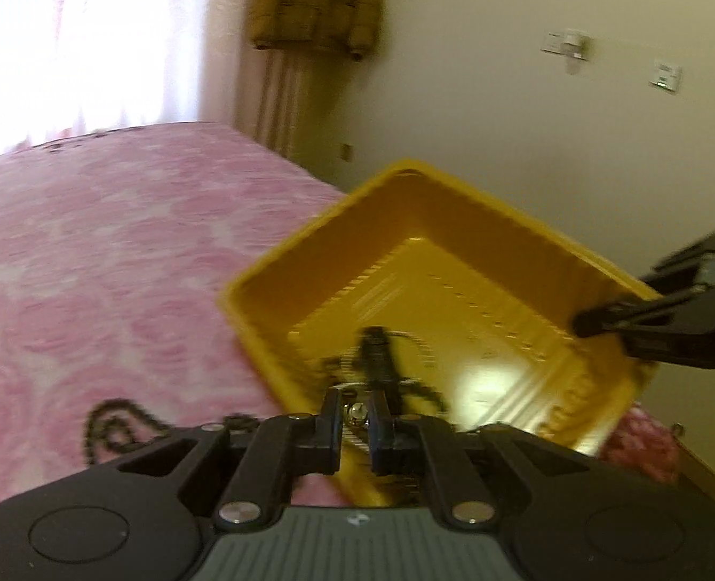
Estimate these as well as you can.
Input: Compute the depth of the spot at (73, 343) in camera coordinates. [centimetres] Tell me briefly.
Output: Estimated at 27.9 cm.
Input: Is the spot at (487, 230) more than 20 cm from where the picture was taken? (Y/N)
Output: Y
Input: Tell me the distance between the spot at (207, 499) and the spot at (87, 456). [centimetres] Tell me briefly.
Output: I'd say 19.8 cm.
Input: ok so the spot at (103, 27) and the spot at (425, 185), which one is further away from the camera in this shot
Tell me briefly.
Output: the spot at (103, 27)
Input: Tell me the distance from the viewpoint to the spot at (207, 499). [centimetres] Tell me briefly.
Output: Depth: 7.0 cm.
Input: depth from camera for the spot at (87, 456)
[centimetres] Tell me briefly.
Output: It's roughly 19.4 cm from the lens.
